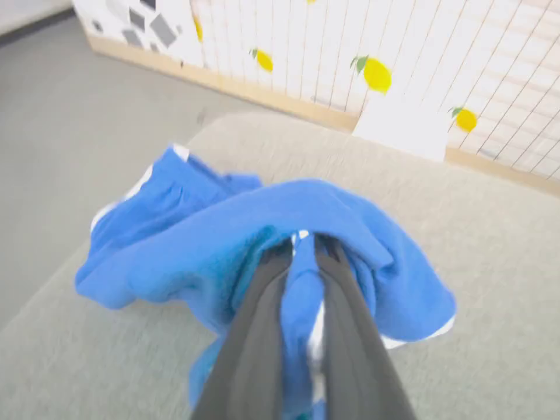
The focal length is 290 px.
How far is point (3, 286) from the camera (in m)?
0.584
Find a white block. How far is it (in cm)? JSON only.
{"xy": [405, 129], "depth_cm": 72.3}
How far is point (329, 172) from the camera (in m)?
0.297
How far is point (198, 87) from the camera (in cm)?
104.1
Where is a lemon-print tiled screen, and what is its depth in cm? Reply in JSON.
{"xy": [445, 52], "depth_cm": 65.4}
